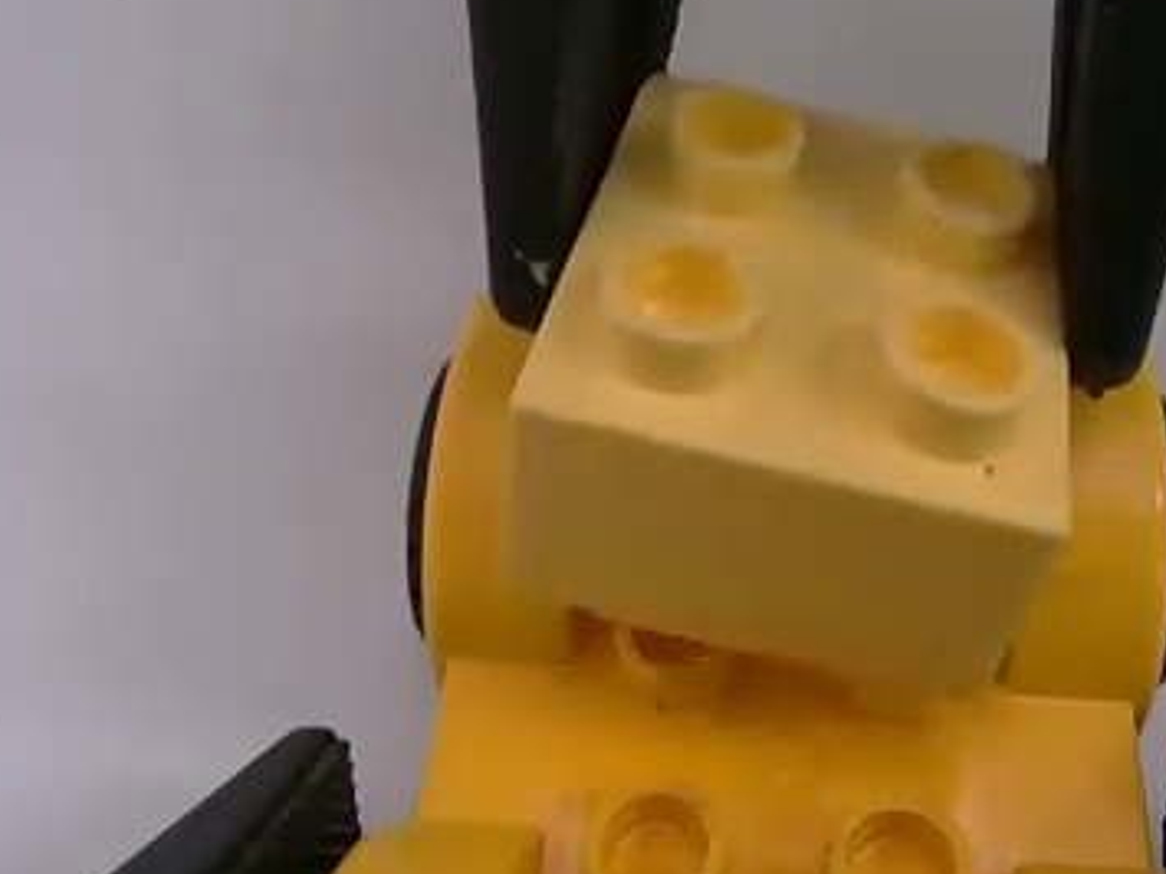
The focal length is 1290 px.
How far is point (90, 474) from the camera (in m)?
0.133
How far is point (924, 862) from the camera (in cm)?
8.6
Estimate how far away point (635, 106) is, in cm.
9.3
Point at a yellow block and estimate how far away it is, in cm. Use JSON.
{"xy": [793, 389], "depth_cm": 7.7}
